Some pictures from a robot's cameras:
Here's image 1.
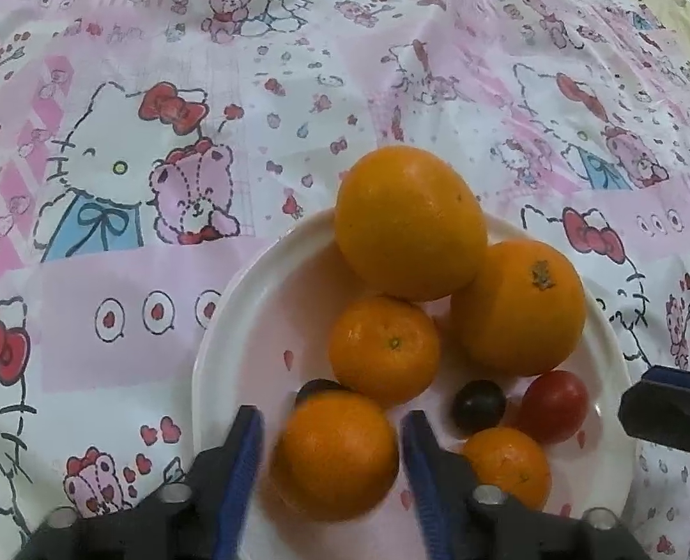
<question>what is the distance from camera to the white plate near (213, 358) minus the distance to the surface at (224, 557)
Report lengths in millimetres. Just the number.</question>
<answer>77</answer>
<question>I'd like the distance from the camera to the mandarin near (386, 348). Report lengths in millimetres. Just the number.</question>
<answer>143</answer>
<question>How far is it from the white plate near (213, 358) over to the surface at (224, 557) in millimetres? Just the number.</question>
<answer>85</answer>
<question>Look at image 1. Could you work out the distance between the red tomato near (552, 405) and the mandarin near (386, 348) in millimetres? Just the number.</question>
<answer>75</answer>
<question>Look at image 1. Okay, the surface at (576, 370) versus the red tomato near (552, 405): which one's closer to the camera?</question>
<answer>red tomato near (552, 405)</answer>
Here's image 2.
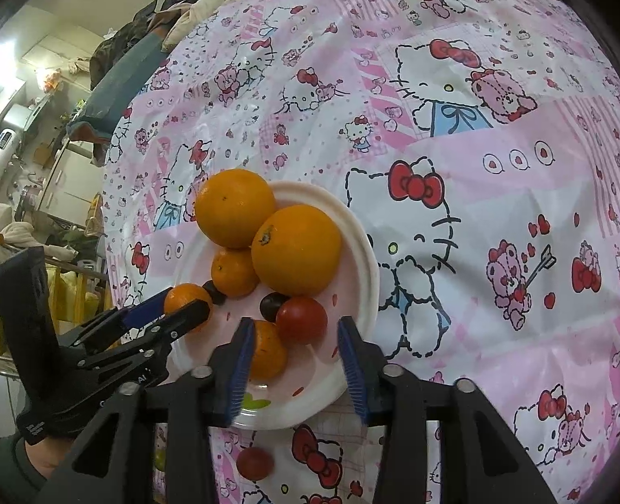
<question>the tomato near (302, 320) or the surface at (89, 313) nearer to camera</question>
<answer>tomato near (302, 320)</answer>
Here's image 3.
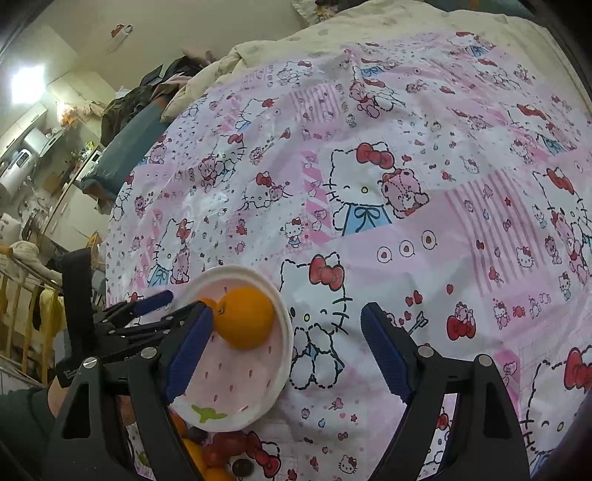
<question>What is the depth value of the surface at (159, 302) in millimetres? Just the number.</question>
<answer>252</answer>
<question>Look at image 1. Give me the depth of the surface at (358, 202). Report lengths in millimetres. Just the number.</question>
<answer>138</answer>
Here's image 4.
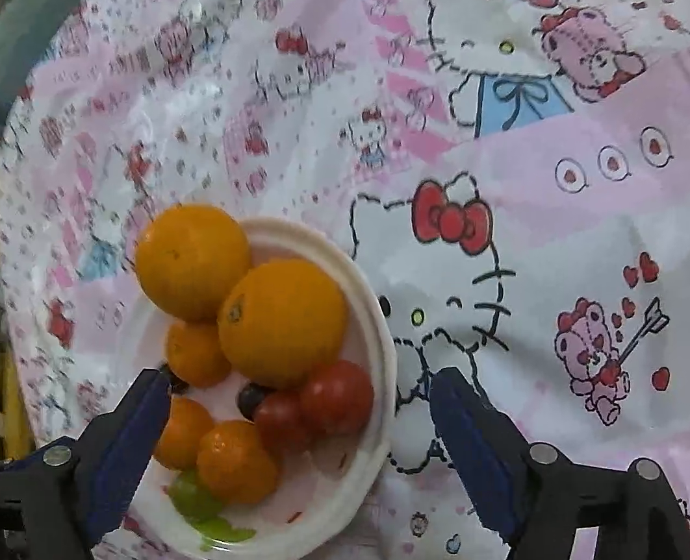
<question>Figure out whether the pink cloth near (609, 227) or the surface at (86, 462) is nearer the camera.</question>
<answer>surface at (86, 462)</answer>
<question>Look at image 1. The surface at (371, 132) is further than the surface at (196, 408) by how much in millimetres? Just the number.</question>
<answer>81</answer>
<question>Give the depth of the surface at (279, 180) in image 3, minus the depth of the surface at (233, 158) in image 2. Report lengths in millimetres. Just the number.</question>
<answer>70</answer>
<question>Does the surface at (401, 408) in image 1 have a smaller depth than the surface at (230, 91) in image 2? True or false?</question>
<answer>true</answer>
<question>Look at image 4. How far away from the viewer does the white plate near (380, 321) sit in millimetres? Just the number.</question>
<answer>170</answer>
